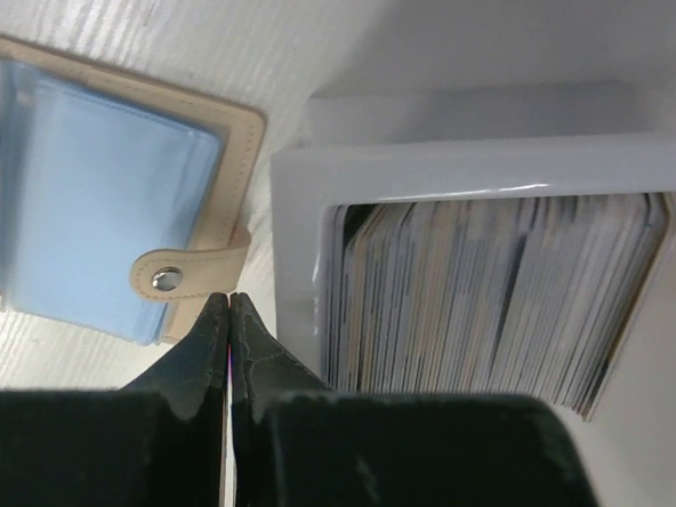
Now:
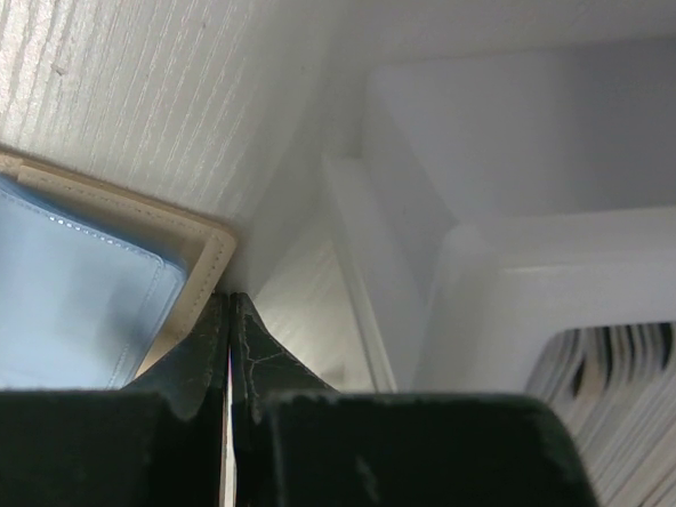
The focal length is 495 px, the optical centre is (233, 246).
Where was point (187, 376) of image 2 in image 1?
on the gripper
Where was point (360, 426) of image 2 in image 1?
on the gripper
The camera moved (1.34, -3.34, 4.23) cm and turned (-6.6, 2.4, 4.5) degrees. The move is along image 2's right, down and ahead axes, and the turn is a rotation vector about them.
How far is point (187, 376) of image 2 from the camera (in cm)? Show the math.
Same point in image 1: it moves with the camera, so can't triangulate
Estimated depth ≈ 8.4 cm
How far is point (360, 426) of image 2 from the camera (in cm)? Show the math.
Same point in image 1: it moves with the camera, so can't triangulate
Estimated depth ≈ 3.2 cm
